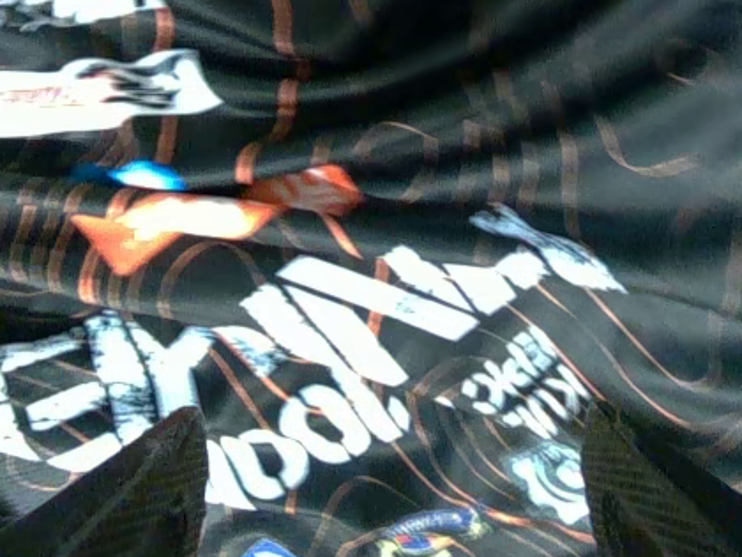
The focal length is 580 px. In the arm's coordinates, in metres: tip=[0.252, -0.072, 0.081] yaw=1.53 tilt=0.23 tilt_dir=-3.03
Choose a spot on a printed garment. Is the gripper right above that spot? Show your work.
Printed garment: at (386, 188)
Going straight down, the gripper lands at: (401, 298)
Gap right in the picture: about -0.005 m
Gap up in the picture: about 0.033 m
Picture right, in the arm's axes = (cos(yaw), sin(yaw)) = (cos(1.53), sin(1.53)) = (0.041, 0.999)
Picture up, in the arm's axes = (-sin(yaw), cos(yaw)) = (-0.999, 0.041)
Move = gap right * picture right + gap up * picture up = -0.005 * (0.041, 0.999) + 0.033 * (-0.999, 0.041) = (-0.033, -0.004) m
Target = tip + move = (0.252, -0.072) + (-0.033, -0.004) = (0.219, -0.076) m
Length of the move = sqrt((-0.033)^2 + (-0.004)^2) = 0.033 m
Lined up (within 0.02 m)? 0.033 >= 0.02, so no
